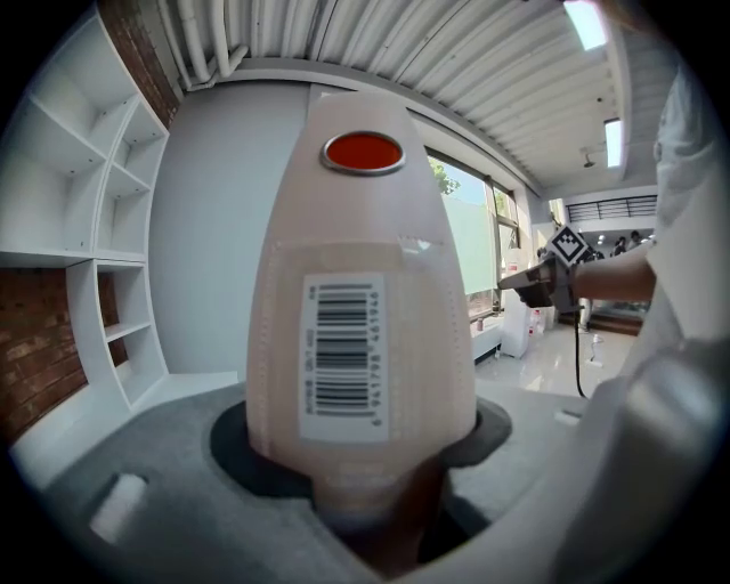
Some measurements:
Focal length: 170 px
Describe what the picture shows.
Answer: A fisheye view of a bright room shows a pale, tapered item up close, with shelves on one side and windows and a person's arm on the other.
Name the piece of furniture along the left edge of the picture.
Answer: It is a white shelving unit with open compartments.
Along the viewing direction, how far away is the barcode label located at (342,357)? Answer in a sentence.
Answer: Relative to the camera, the barcode label located at (342,357) sits at a depth of 59 millimeters.
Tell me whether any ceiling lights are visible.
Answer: Yes, there are.
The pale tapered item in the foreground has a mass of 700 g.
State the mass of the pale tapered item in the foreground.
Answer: The pale tapered item has a mass of 700 g.
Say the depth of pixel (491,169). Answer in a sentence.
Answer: In camera coordinates, pixel (491,169) has a depth of 1996 millimeters.
